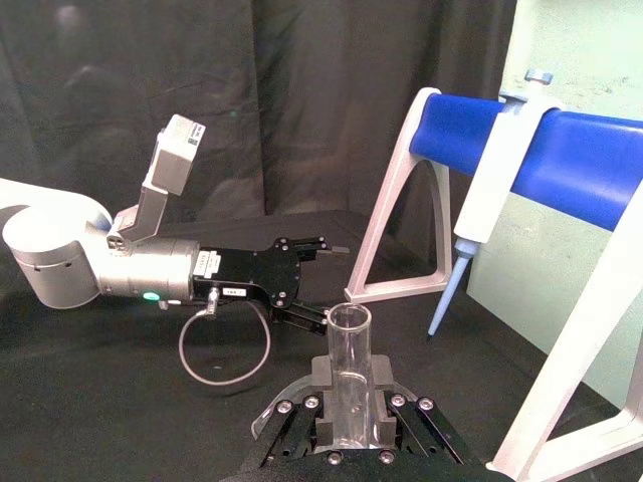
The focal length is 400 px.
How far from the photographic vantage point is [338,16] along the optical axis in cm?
71.0

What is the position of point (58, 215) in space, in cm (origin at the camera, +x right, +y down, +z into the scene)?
(-22.2, -2.2, 33.3)

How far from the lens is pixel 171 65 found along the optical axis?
2.140 feet

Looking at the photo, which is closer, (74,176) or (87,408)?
(87,408)

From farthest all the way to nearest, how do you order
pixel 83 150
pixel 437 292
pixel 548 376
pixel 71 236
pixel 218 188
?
pixel 218 188 > pixel 83 150 > pixel 437 292 > pixel 71 236 > pixel 548 376

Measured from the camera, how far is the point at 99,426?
13.42 inches

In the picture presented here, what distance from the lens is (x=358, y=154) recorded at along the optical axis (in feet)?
2.737

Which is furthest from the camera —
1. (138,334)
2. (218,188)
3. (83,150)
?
(218,188)

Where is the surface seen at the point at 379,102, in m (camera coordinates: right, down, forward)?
(0.117, -0.279, 0.794)

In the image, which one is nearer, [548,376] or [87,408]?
[548,376]

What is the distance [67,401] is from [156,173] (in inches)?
9.78

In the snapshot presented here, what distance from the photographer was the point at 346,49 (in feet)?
2.419

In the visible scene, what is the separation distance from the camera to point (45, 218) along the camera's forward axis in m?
0.328

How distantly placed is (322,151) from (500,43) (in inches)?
15.71

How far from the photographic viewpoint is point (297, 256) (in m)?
0.404

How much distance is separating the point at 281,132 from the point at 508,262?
22.38 inches

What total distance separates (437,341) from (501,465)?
18.0cm

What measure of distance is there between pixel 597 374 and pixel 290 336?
2.009ft

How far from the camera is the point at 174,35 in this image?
635mm

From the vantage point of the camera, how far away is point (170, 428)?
343mm

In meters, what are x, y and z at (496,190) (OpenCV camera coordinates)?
(0.140, -0.041, 0.315)

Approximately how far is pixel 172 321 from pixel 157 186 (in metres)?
0.248
